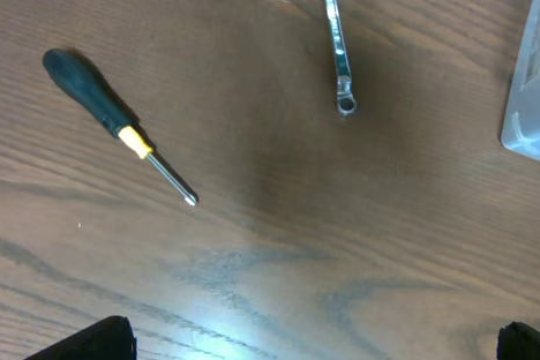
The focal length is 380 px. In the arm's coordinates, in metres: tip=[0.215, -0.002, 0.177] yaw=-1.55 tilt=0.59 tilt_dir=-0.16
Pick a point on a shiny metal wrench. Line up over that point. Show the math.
Shiny metal wrench: pixel (346, 103)
Where the gripper would land: (284, 282)
Error right in the image: about 0.046 m
Error up in the image: about 0.141 m
Image right, in the arm's axes = (cos(yaw), sin(yaw)) = (cos(-1.55), sin(-1.55)) = (0.021, -1.000)
Image up, in the arm's axes = (-sin(yaw), cos(yaw)) = (1.000, 0.021)
Move = error right * image right + error up * image up = 0.046 * (0.021, -1.000) + 0.141 * (1.000, 0.021) = (0.142, -0.043) m
Goal = tip + move = (0.215, -0.002) + (0.142, -0.043) = (0.357, -0.045) m
Length of the move = sqrt(0.142^2 + (-0.043)^2) = 0.148 m
Lined up before moving (within 0.02 m)? 0.148 >= 0.02, so no
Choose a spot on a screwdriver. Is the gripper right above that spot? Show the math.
Screwdriver: pixel (73, 74)
Where the gripper would land: (284, 282)
Error right in the image: about -0.153 m
Error up in the image: about 0.145 m
Image right, in the arm's axes = (cos(yaw), sin(yaw)) = (cos(-1.55), sin(-1.55)) = (0.021, -1.000)
Image up, in the arm's axes = (-sin(yaw), cos(yaw)) = (1.000, 0.021)
Move = error right * image right + error up * image up = -0.153 * (0.021, -1.000) + 0.145 * (1.000, 0.021) = (0.142, 0.156) m
Goal = tip + move = (0.215, -0.002) + (0.142, 0.156) = (0.357, 0.154) m
Length of the move = sqrt(0.142^2 + 0.156^2) = 0.211 m
Lined up (within 0.02 m)? 0.211 >= 0.02, so no
